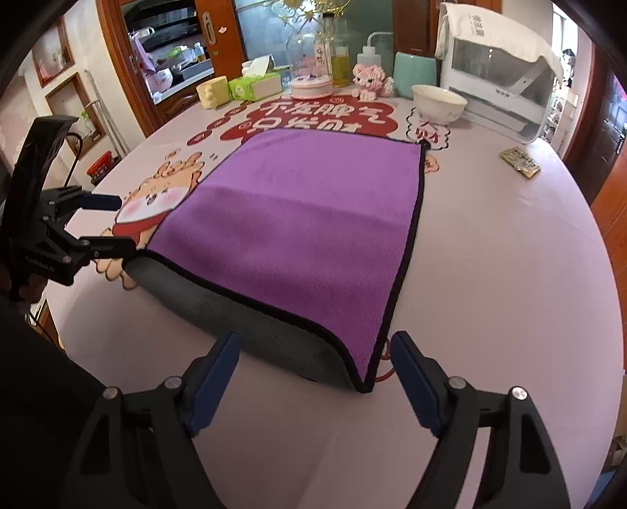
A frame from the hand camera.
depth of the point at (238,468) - 12.8 centimeters
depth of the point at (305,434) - 14.3 centimeters
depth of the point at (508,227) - 21.7 centimeters
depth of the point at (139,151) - 46.8 centimeters
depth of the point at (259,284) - 20.3 centimeters
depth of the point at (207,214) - 26.2 centimeters
